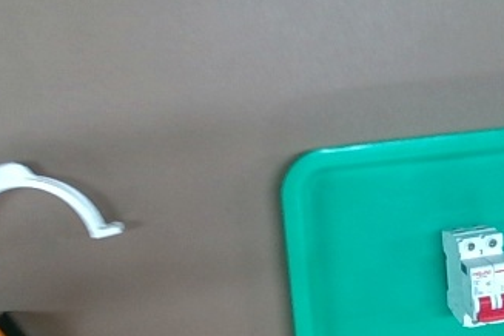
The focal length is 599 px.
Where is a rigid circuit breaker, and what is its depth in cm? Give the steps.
Location: (480, 278)
Edges: (477, 229), (485, 324)
Size in the image = √((485 - 477)² + (324 - 229)²) = 95 px
True size ≈ 7.6 cm
Depth = focal length · true size / size in the image = 599 · 7.6 / 95 = 47.9 cm
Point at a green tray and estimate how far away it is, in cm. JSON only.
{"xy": [309, 330], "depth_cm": 50.3}
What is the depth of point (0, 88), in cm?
46.9
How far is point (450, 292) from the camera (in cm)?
51.1
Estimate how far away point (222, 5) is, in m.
0.455
